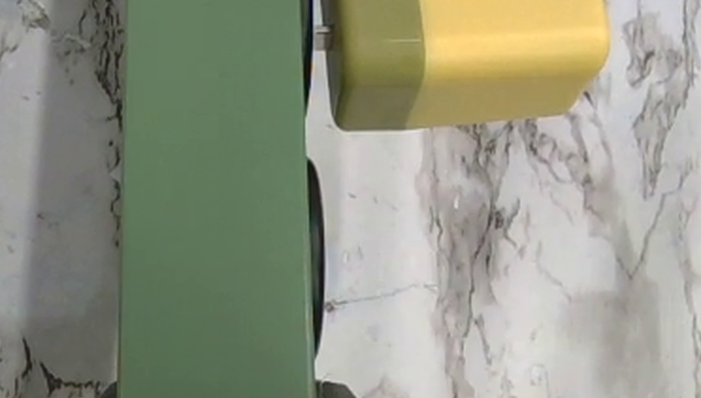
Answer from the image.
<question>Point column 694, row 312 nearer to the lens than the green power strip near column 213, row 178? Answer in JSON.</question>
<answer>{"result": false}</answer>
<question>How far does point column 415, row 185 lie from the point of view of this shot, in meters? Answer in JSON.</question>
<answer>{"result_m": 0.251}</answer>
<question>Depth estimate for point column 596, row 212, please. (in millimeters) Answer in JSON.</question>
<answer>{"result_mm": 297}</answer>
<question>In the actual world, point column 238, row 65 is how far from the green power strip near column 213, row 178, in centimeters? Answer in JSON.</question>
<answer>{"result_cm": 1.9}</answer>
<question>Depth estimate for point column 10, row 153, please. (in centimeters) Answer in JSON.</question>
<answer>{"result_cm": 18.3}</answer>
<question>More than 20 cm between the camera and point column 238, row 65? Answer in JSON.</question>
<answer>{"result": false}</answer>
